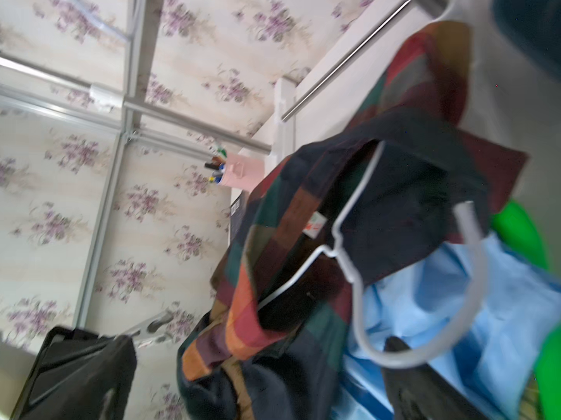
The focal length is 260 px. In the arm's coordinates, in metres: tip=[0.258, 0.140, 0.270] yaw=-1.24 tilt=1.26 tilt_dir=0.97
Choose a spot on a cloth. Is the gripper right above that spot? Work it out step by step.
Cloth: at (410, 304)
Spot straight below the gripper: (488, 341)
Error right in the image ≈ -0.024 m
Error up in the image ≈ 0.021 m
Image right, in the arm's axes = (cos(yaw), sin(yaw)) = (cos(-1.24), sin(-1.24)) = (0.325, -0.946)
Image up, in the arm's axes = (-sin(yaw), cos(yaw)) = (0.946, 0.325)
Move = error right × image right + error up × image up = -0.024 × (0.325, -0.946) + 0.021 × (0.946, 0.325) = (0.012, 0.030) m
Target = tip + move = (0.258, 0.140) + (0.012, 0.030) = (0.270, 0.170) m
Length of the move = √(0.012² + 0.030²) = 0.032 m
Lined up (within 0.02 m)? 0.032 ≥ 0.02, so no
